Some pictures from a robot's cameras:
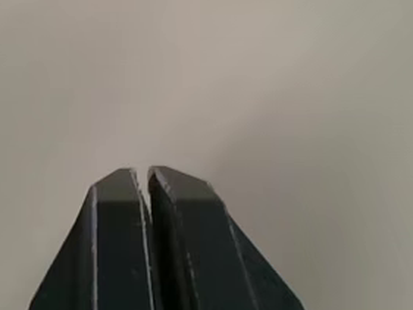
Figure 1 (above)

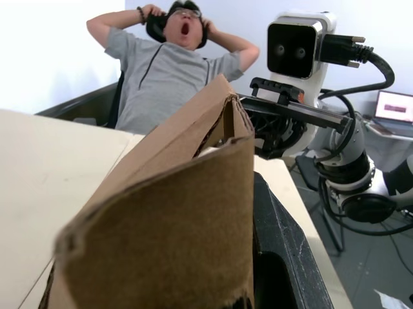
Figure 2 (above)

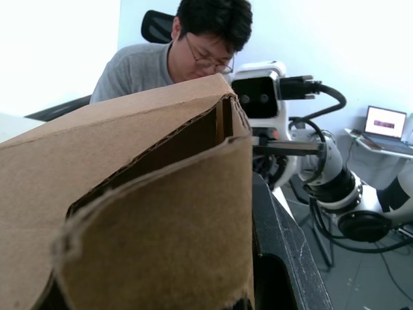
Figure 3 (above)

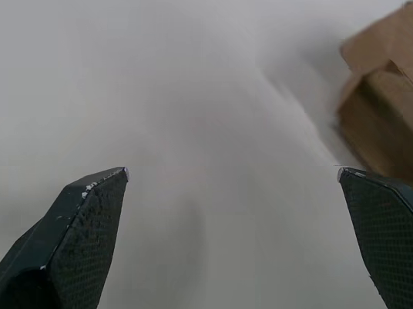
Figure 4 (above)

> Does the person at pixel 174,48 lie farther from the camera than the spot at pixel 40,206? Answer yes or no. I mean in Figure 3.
yes
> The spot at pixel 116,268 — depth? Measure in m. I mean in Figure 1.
0.067
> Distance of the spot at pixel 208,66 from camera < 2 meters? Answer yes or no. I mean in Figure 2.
yes
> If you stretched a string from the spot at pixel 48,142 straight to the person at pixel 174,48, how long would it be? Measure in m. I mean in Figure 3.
0.756
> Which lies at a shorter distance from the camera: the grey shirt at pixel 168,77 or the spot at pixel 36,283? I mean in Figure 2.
spot at pixel 36,283
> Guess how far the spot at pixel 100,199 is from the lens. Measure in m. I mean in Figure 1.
0.078
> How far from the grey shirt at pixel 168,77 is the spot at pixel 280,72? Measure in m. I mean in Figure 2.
0.835
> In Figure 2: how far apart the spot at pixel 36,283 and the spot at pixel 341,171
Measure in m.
0.404
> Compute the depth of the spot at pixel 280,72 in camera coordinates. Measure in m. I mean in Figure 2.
0.203
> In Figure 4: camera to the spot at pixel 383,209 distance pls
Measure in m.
0.075
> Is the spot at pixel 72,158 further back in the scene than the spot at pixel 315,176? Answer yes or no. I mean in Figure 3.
no
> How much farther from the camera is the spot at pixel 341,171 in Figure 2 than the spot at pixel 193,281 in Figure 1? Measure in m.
0.263
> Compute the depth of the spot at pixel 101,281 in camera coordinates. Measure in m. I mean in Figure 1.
0.065
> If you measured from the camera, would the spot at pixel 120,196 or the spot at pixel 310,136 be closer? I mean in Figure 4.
spot at pixel 120,196
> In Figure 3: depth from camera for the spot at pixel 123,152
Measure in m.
0.063
